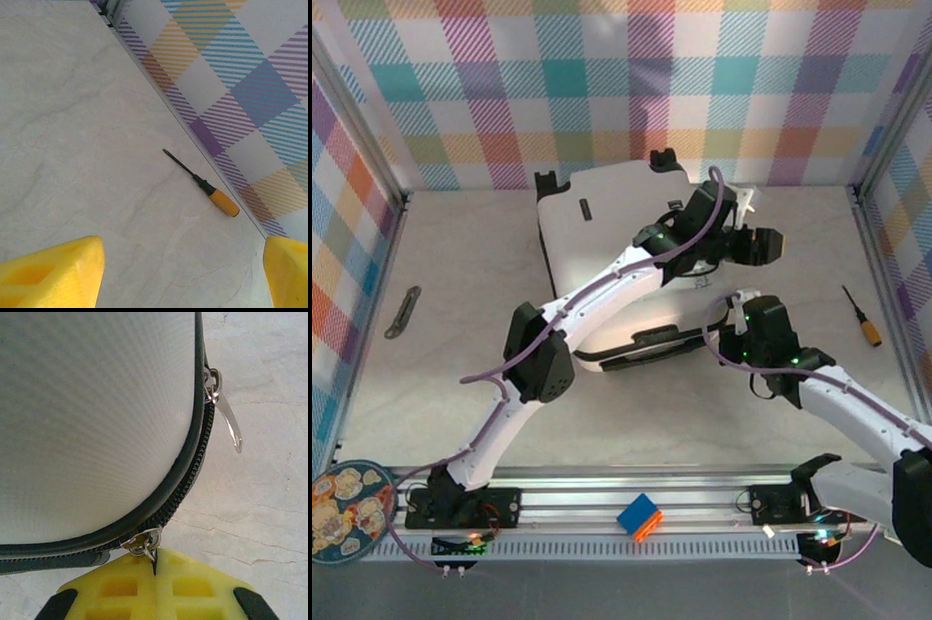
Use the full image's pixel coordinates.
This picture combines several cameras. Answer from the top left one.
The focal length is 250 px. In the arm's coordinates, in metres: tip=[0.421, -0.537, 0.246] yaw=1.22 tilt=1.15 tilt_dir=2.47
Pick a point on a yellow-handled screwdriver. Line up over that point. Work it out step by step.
Yellow-handled screwdriver: at (214, 192)
Going straight down, the gripper lands at: (52, 296)
Gap right in the picture ~ 0.202 m
Gap up in the picture ~ 0.155 m
Picture right, in the arm's axes = (cos(yaw), sin(yaw)) = (cos(1.22), sin(1.22)) = (0.344, 0.939)
Picture up, in the arm's axes = (-sin(yaw), cos(yaw)) = (-0.939, 0.344)
Move = gap right * picture right + gap up * picture up = 0.202 * (0.344, 0.939) + 0.155 * (-0.939, 0.344) = (-0.076, 0.243) m
New position = tip + move = (0.421, -0.537) + (-0.076, 0.243) = (0.345, -0.294) m
Length of the move = sqrt((-0.076)**2 + 0.243**2) = 0.255 m
Lined up before moving (within 0.02 m)? 0.255 >= 0.02, so no
